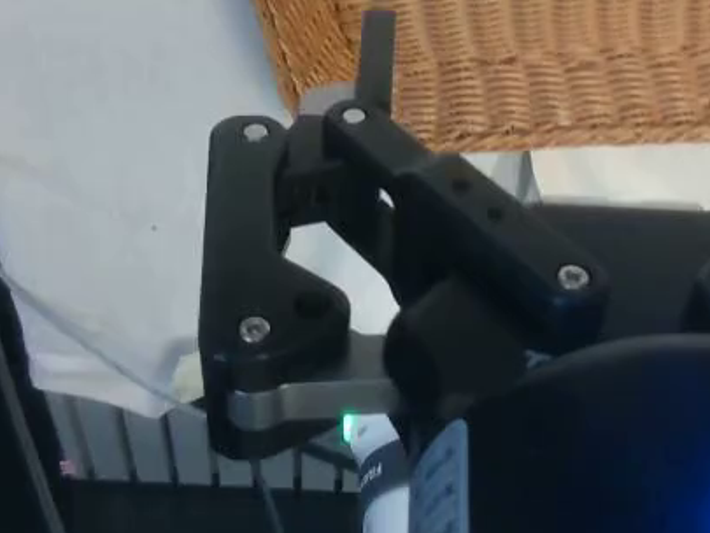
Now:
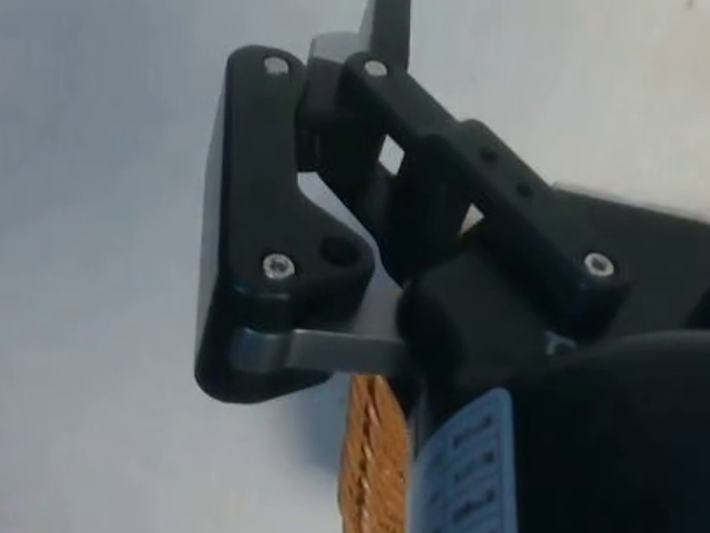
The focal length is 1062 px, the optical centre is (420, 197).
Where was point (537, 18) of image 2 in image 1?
out of view
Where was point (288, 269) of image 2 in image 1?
moved
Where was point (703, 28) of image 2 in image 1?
out of view
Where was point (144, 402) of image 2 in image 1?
[141, 72]
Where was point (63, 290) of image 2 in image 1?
out of view
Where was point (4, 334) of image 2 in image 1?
[23, 25]
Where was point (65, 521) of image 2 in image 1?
[121, 189]
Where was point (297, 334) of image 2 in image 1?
moved
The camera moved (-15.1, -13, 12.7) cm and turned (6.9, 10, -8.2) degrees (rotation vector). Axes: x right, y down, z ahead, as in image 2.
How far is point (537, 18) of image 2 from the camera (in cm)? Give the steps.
In image 1: out of view, so can't triangulate
Depth by eye: about 38.3 cm
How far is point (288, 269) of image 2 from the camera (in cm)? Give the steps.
In image 1: it moved, so can't triangulate
Depth by eye: about 14.1 cm
